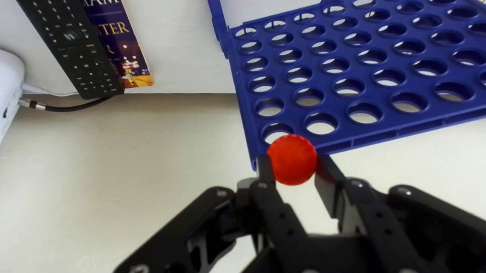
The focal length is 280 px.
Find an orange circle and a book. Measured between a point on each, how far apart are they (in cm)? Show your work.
Orange circle: at (292, 159), depth ≈ 16.8 cm
Book: at (122, 45), depth ≈ 33.6 cm
Gap in the image plane ≈ 21.7 cm
Depth gap = 33.6 - 16.8 = 16.8 cm
Total distance = sqrt(gap in the image plane^2 + depth gap^2) = sqrt(21.7^2 + 16.8^2) = 27.4 cm
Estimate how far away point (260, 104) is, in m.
0.246
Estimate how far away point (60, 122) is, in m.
0.428
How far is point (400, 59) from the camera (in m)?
0.243
